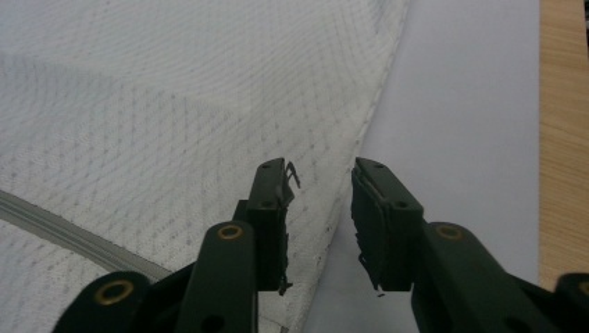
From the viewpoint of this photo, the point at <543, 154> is 15.1 centimeters away.
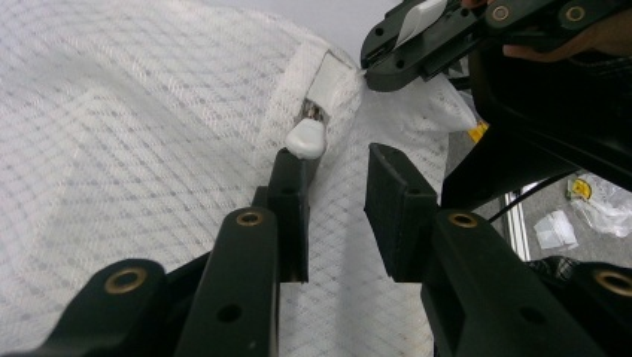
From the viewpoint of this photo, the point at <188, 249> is 12.4 centimeters away.
